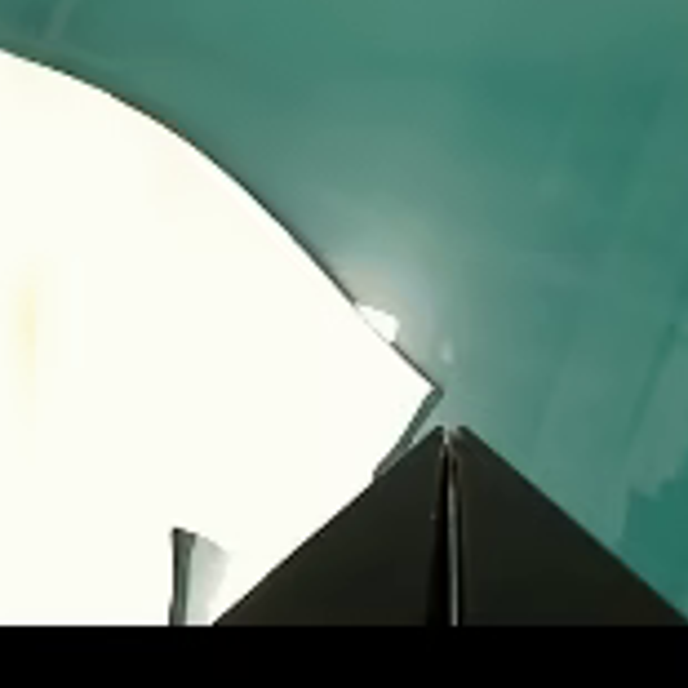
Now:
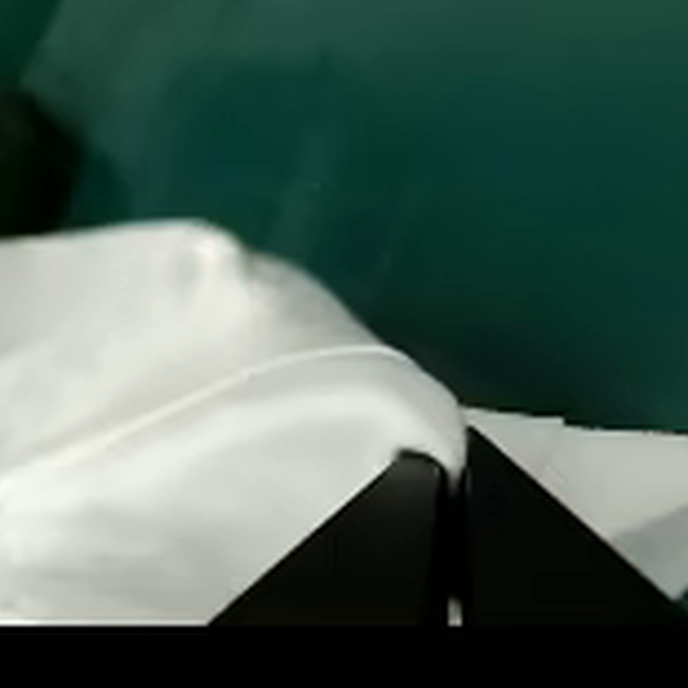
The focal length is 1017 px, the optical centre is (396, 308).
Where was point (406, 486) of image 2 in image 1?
on the gripper
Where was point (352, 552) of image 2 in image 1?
on the gripper
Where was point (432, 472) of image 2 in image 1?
on the gripper
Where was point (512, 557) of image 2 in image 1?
on the gripper
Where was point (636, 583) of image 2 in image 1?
on the gripper
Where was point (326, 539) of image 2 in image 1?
on the gripper
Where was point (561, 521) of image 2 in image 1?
on the gripper
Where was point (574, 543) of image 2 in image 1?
on the gripper
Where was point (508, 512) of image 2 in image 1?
on the gripper
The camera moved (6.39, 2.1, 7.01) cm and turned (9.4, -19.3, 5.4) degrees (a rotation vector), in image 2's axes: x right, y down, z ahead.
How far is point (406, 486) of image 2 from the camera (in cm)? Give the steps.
Same point in image 1: it moves with the camera, so can't triangulate
Depth by eye ≈ 14.2 cm
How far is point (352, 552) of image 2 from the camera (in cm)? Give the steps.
Same point in image 1: it moves with the camera, so can't triangulate
Depth by eye ≈ 12.0 cm
